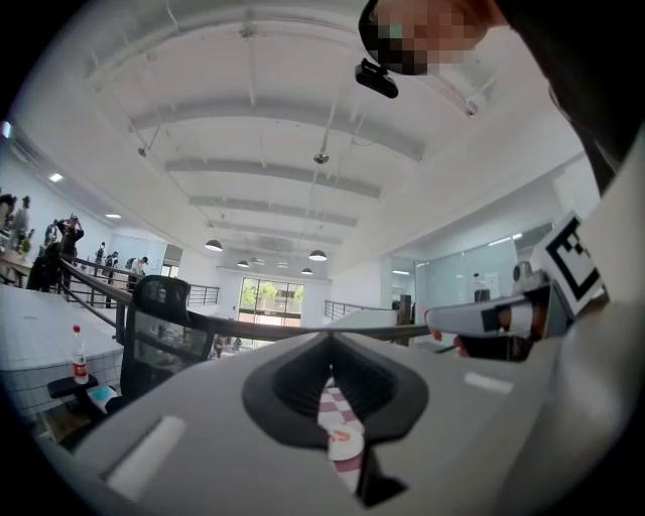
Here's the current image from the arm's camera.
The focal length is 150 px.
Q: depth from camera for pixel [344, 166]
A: Depth: 2.846 meters.
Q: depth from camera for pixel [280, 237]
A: Depth: 5.515 meters.
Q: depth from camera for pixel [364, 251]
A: Depth: 4.283 meters.
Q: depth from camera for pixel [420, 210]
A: Depth: 2.376 meters.
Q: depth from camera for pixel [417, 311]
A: Depth: 3.754 meters.
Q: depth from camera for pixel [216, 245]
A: Depth: 3.634 meters.
